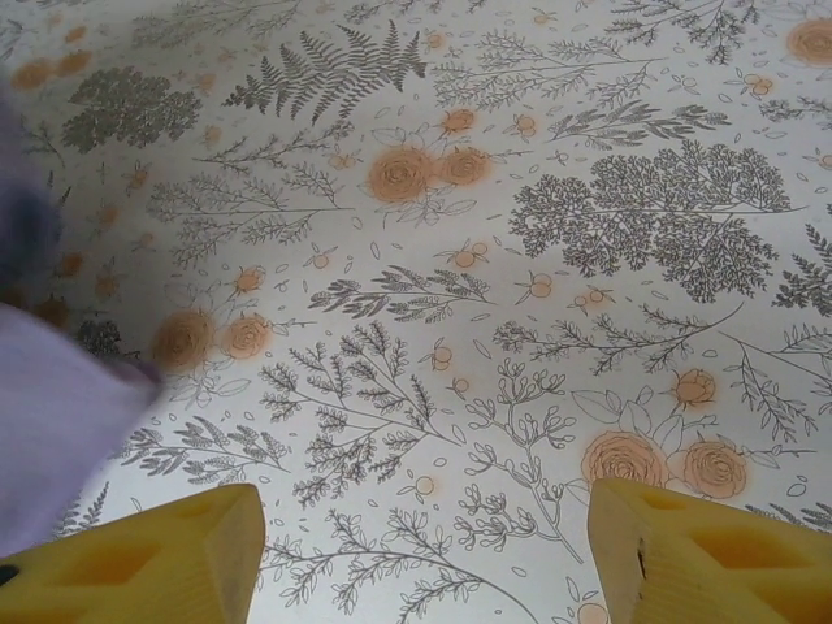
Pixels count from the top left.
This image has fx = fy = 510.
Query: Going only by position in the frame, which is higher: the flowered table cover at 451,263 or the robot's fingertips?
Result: The flowered table cover at 451,263.
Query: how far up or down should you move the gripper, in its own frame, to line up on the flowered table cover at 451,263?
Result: Down by 30 millimetres.
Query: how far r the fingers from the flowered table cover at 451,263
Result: 219 millimetres.
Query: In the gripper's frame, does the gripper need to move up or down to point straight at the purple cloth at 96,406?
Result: Down.
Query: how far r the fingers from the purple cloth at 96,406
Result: 233 millimetres.
